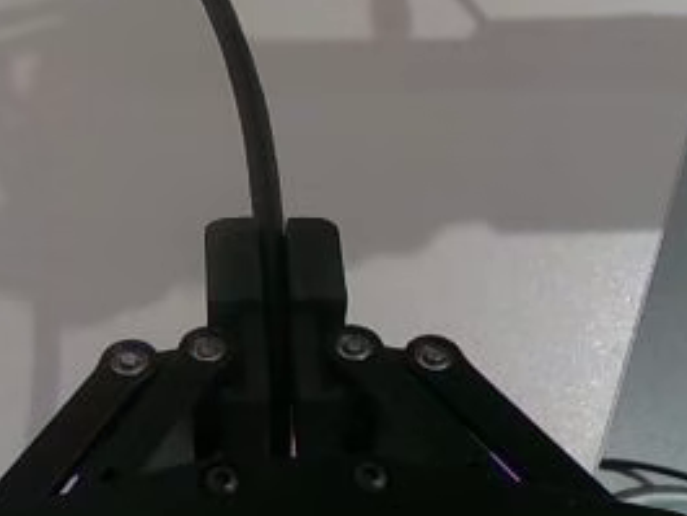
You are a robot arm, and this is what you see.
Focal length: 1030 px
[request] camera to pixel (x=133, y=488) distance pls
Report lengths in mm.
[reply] 110 mm
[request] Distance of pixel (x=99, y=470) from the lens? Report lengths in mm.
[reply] 129 mm
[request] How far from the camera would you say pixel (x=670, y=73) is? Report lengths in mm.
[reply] 277 mm
